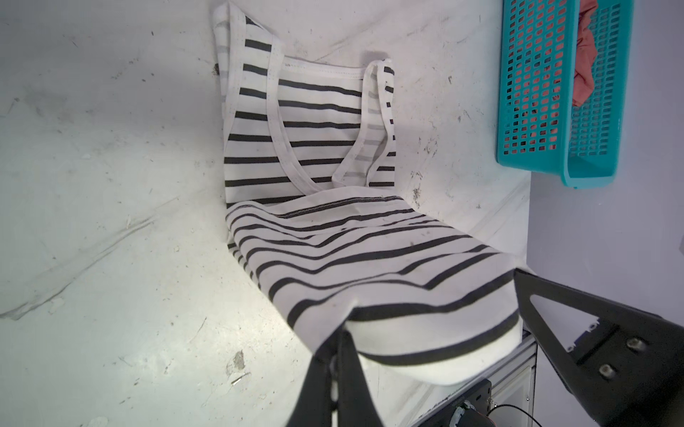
Between the surface at 61,98 and the surface at 418,30, the one more in the foreground is the surface at 61,98.
Between the surface at 546,206 and the surface at 244,364, the greater distance from the camera belongs to the surface at 546,206.
The picture puts the surface at 256,98 at a depth of 22.1cm.
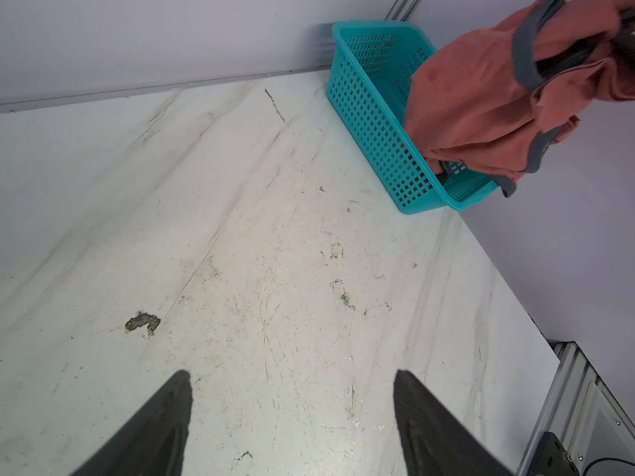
Between the surface at 51,242 and the surface at 553,312, the one more in the foreground is the surface at 51,242.
Between the surface at 170,439 and the surface at 276,439, the greater distance from the camera belongs to the surface at 276,439.
The picture puts the surface at 507,459 at a depth of 41.6cm.
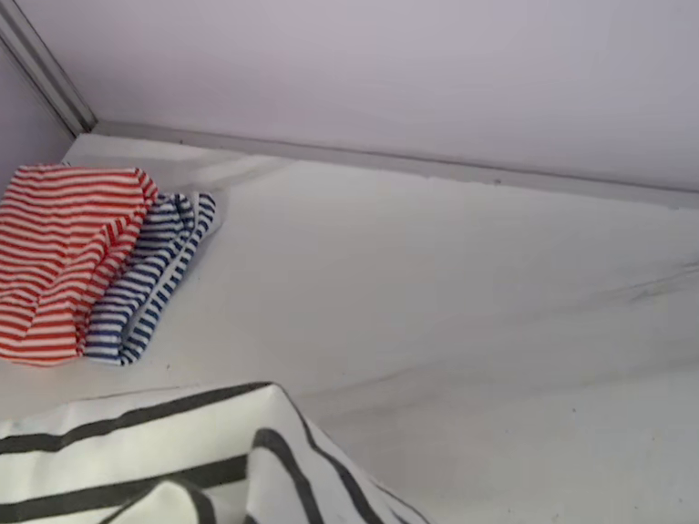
Between the surface at 74,245 and the surface at 436,6, the greater distance from the camera belongs to the surface at 74,245.
The picture puts the surface at 577,121 at a depth of 47.2cm.
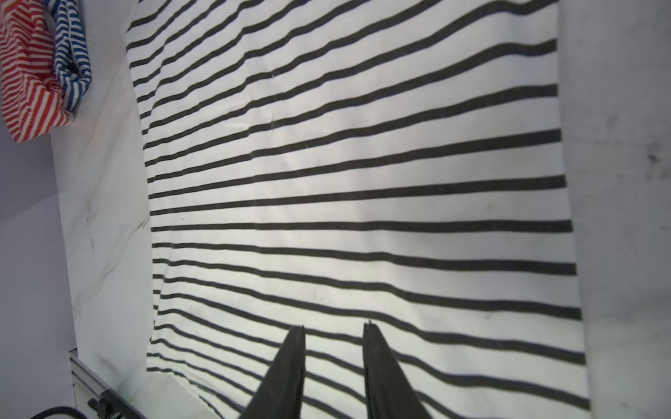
Between the surface at 533,74 and the surface at 258,343, the greater distance from the camera belongs to the surface at 258,343.
The picture puts the surface at 320,39 at a depth of 15.7cm.
